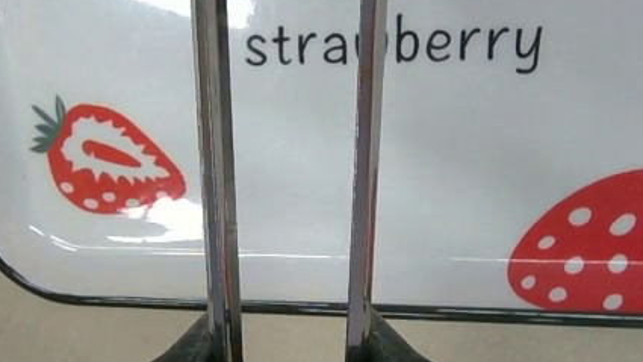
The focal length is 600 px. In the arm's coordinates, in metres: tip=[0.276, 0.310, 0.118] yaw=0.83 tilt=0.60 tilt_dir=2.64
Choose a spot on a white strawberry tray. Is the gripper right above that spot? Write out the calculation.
White strawberry tray: pixel (577, 96)
Spot straight below the gripper: (331, 218)
Offset right in the image ≈ 0.089 m
Offset up in the image ≈ 0.050 m
Image right, in the arm's axes = (cos(yaw), sin(yaw)) = (cos(0.83), sin(0.83)) = (0.675, 0.738)
Image up, in the arm's axes = (-sin(yaw), cos(yaw)) = (-0.738, 0.675)
Move = offset right · image right + offset up · image up = 0.089 · (0.675, 0.738) + 0.050 · (-0.738, 0.675) = (0.023, 0.099) m
New position = tip + move = (0.276, 0.310) + (0.023, 0.099) = (0.299, 0.409) m
Length of the move = √(0.023² + 0.099²) = 0.102 m
Lined up (within 0.02 m)? 0.102 ≥ 0.02, so no
